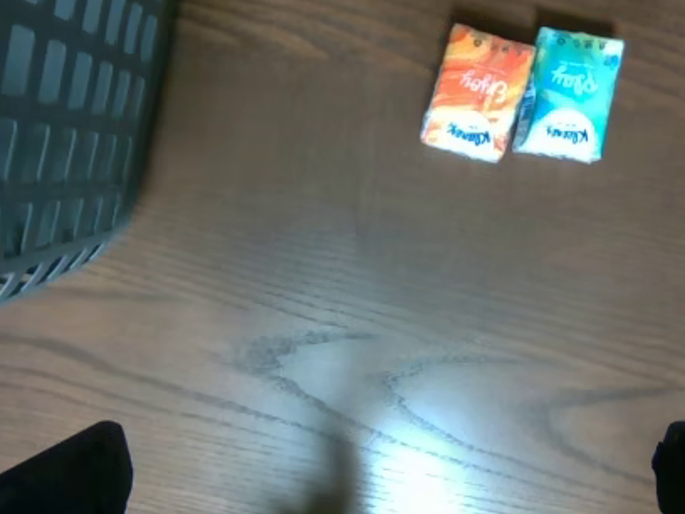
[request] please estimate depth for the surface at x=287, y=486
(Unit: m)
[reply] about 0.408 m
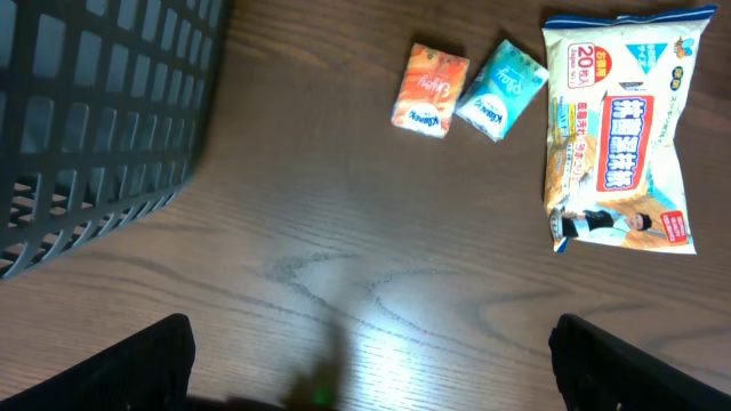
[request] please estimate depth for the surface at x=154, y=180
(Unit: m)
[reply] about 0.290 m
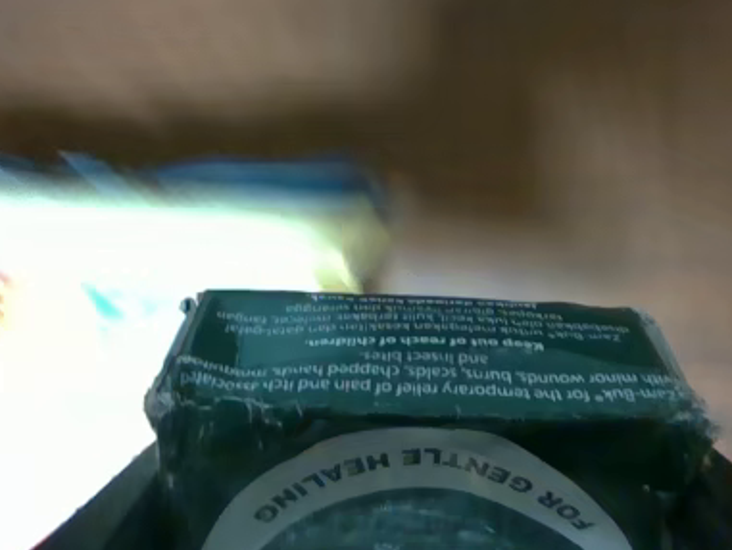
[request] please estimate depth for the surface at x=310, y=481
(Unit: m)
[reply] about 0.068 m
